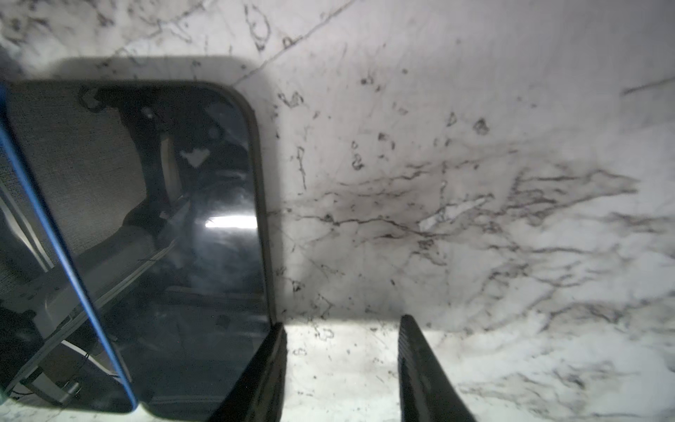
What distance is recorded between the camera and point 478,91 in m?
0.07

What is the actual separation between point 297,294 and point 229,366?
44 mm

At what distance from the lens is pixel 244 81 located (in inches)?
2.75

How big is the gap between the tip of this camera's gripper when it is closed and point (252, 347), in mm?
31

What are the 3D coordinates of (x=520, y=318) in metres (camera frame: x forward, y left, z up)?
(0.096, -0.078, -0.044)

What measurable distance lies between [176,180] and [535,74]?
108 mm

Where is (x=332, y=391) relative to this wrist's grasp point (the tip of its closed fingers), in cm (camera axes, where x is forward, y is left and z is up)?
(2.3, -0.3, -3.8)

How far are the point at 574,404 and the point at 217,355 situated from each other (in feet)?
0.55

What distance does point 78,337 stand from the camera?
98 millimetres

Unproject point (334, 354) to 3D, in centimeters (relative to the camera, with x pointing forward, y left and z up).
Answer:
(10.8, -0.3, -6.6)

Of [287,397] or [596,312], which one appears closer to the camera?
[596,312]

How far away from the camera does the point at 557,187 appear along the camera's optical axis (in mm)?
76

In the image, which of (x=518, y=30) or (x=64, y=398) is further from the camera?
(x=64, y=398)

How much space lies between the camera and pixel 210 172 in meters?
0.07

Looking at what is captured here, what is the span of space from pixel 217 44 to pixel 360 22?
0.132 feet

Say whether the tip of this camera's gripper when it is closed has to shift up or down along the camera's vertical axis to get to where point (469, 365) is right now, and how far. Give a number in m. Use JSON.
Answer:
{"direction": "down", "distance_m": 0.019}

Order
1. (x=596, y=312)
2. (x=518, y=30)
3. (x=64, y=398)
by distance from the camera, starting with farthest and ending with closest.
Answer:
(x=64, y=398) → (x=596, y=312) → (x=518, y=30)

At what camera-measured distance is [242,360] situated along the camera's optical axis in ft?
0.33

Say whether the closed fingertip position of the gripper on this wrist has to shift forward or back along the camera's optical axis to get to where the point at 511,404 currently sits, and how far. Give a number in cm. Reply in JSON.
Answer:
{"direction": "forward", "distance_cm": 2.0}

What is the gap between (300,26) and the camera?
0.06 m

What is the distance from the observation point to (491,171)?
76 millimetres

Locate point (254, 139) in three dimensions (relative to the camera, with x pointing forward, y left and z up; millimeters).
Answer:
(71, 22, 17)

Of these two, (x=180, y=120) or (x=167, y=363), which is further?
(x=167, y=363)

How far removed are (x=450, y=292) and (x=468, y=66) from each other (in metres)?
0.07

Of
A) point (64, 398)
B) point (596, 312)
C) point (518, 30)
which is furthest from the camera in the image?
point (64, 398)

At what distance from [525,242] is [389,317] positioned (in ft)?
0.18

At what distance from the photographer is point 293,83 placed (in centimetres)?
6.9
